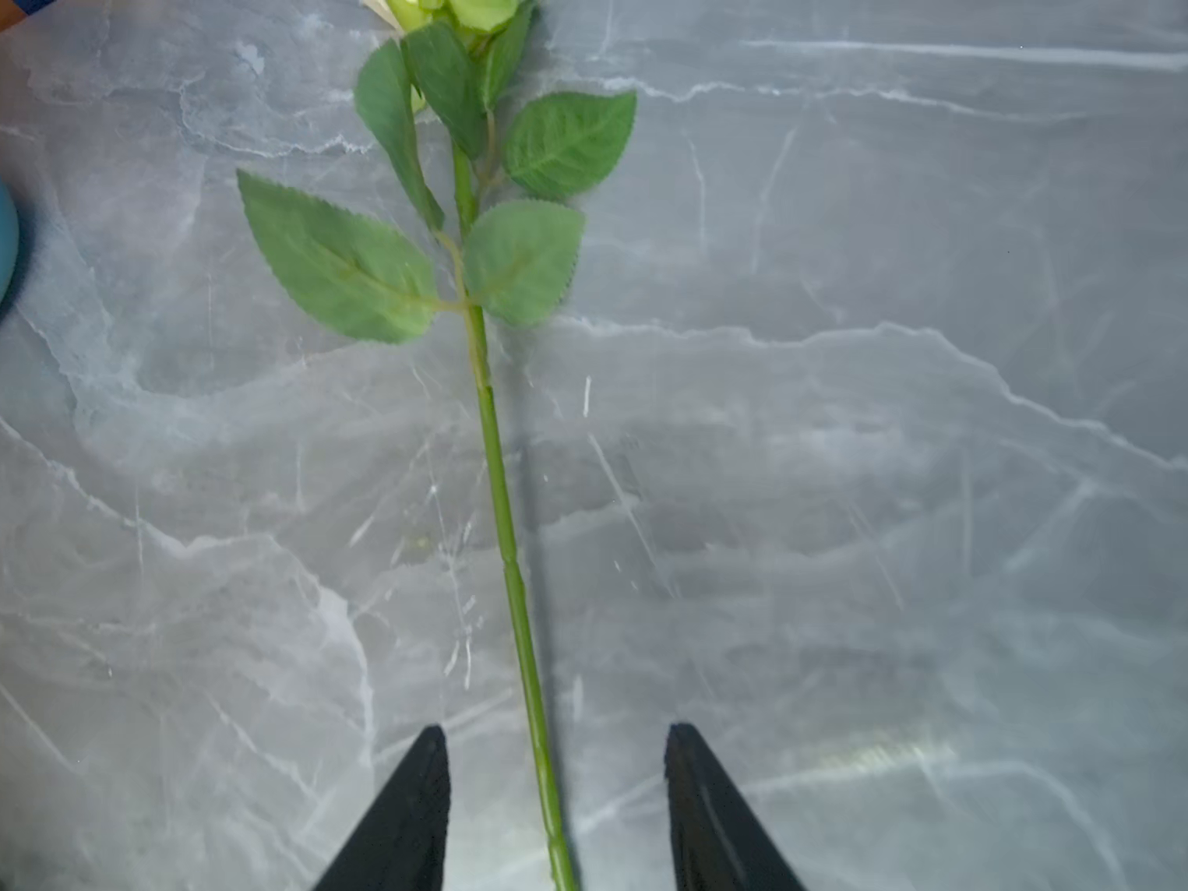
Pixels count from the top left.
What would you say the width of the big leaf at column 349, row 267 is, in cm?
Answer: About 3.0 centimetres, judging by the image.
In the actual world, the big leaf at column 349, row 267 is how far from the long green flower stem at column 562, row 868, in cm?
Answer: Around 16.1 centimetres, point to point.
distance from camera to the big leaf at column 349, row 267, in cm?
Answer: Estimated at 14.2 centimetres.
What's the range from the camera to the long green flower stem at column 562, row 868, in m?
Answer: Depth: 0.139 metres.
